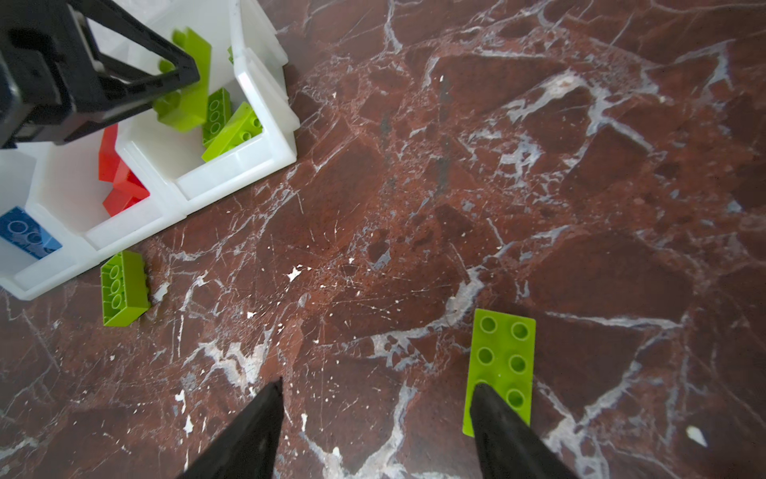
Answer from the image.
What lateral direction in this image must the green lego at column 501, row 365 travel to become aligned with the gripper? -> Left.
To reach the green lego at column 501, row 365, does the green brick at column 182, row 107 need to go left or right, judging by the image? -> Right.
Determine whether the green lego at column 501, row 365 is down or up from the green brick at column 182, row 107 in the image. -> Down.
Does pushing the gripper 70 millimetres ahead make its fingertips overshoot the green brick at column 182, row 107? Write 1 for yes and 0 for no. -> 0
